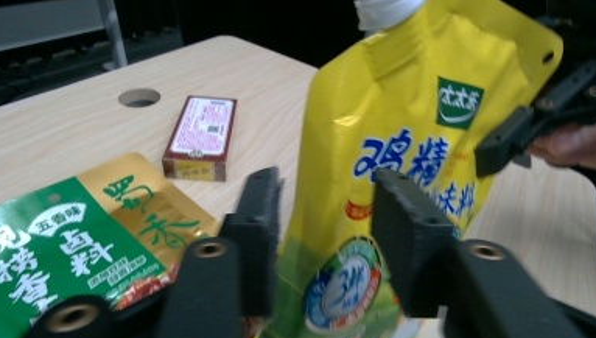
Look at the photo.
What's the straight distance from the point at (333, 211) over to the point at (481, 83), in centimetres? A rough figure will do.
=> ~10 cm
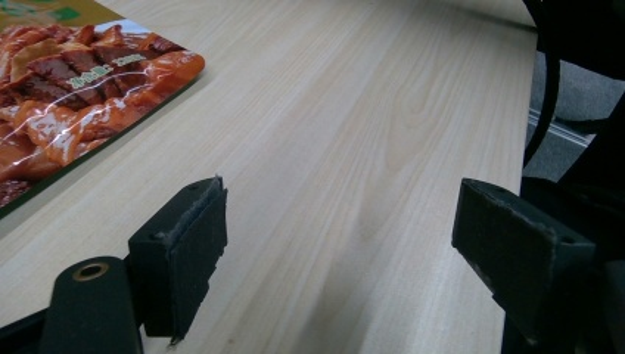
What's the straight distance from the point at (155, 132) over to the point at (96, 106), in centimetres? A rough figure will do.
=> ~3 cm
